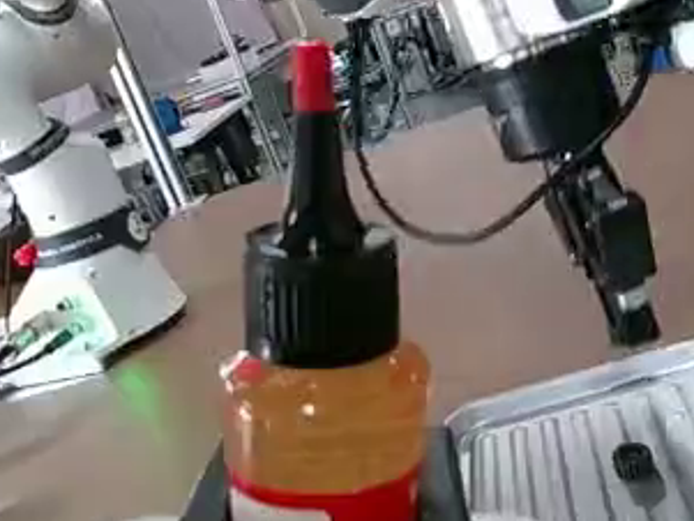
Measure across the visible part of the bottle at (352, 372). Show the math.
True size ~ 2.8 cm
Endpoints: (222, 372), (427, 372)
Apparent size = 427 - 222 = 205 px
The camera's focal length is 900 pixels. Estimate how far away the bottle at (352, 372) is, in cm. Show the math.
Depth = focal length * true size / apparent size = 900 * 2.8 / 205 = 12.3 cm
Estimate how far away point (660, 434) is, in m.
0.52
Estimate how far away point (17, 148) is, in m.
0.94
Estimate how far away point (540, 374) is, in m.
0.64
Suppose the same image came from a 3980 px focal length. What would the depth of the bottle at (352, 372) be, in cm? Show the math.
Depth = focal length * true size / apparent size = 3980 * 2.8 / 205 = 54.4 cm
